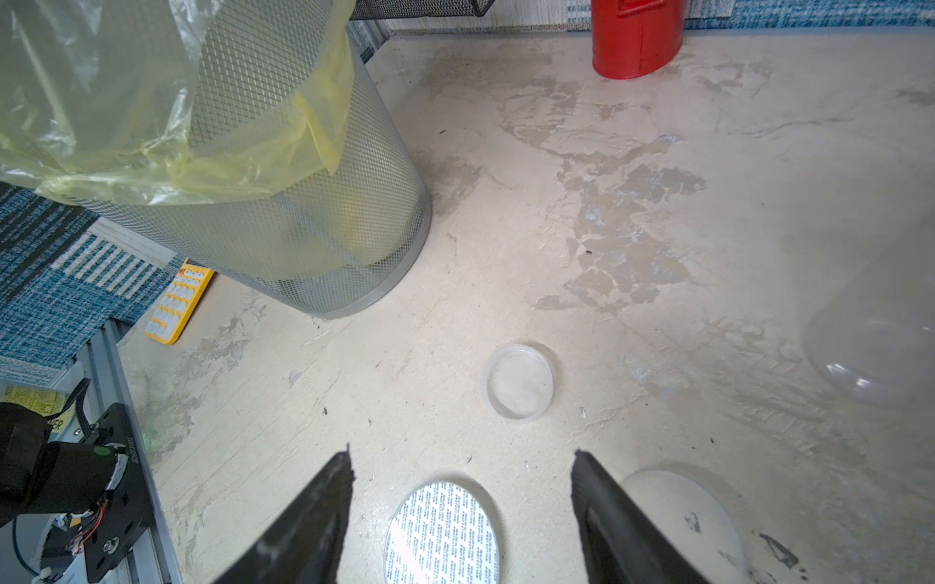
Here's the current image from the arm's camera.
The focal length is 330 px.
Question: After rotating the photo 90 degrees counterclockwise, is the printed round lid located at <442, 536> lower or higher than the pale round lid located at <677, 515>?
Answer: lower

Question: Which of the pale round lid located at <677, 515> or the printed round lid located at <442, 536> could be slid right, as the camera sees it, without getting any closer to the other?
Answer: the pale round lid

